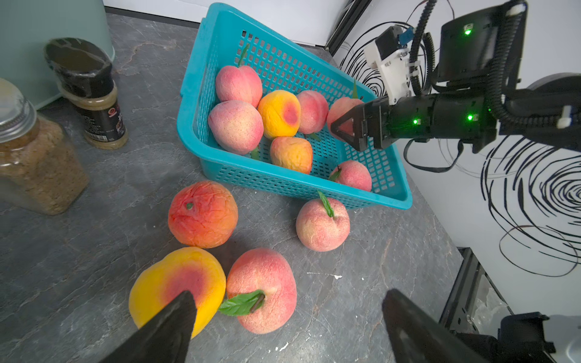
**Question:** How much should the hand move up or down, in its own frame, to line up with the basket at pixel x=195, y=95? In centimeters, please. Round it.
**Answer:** Up 7 cm

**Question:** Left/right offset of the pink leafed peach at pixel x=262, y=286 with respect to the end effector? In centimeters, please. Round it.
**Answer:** Left 3 cm

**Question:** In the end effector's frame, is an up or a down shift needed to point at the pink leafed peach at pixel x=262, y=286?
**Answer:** Down

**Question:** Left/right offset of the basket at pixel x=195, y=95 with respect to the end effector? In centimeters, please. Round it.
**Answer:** Left 10 cm

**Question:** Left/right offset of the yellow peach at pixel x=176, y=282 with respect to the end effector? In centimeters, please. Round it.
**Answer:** Left 9 cm

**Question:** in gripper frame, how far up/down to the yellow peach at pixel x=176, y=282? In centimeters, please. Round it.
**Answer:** Down 6 cm

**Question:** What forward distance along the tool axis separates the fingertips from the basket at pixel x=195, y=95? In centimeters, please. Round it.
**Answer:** 16 cm

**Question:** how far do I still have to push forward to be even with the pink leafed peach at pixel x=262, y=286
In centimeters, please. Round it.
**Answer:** 8 cm

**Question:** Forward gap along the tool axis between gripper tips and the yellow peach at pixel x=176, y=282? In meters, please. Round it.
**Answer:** 0.05 m

